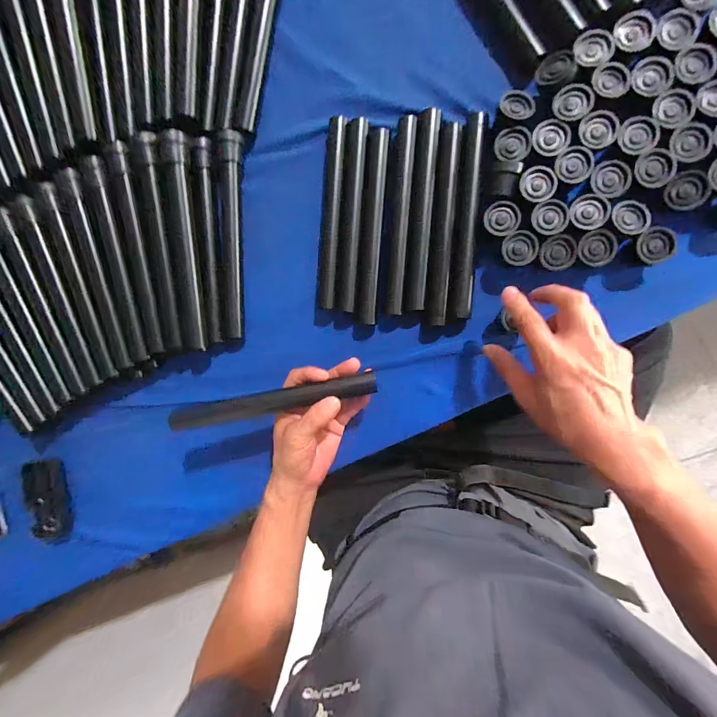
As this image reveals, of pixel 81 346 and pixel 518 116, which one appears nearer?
pixel 518 116

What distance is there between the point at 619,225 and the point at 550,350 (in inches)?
6.56

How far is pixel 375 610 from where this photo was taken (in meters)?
0.256

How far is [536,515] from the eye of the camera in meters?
0.421

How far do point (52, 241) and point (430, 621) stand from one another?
0.576m

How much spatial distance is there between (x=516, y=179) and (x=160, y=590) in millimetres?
1520

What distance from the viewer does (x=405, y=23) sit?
0.381 m

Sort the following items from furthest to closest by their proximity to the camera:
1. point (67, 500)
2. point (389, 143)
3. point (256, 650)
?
point (67, 500) > point (389, 143) > point (256, 650)

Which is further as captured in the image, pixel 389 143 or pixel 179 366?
pixel 179 366

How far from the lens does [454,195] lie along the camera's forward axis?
0.360 meters

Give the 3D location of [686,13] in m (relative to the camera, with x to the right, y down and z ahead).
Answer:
(0.301, -0.317, 0.298)

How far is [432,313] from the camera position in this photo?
368mm

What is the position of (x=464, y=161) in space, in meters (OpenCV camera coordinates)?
(0.116, -0.215, 0.356)

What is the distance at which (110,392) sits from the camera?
1.419ft

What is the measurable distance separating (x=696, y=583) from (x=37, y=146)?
79.7cm

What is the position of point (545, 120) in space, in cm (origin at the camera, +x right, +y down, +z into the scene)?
(18.9, -24.1, 32.9)

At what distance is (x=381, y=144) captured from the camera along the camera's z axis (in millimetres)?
372

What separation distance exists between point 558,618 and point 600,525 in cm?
36.3

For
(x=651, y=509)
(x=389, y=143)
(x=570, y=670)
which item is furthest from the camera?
(x=389, y=143)

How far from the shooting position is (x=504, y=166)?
339 millimetres

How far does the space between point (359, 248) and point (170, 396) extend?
0.331 metres

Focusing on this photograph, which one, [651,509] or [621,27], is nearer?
[651,509]

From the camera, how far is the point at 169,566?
3.826 ft
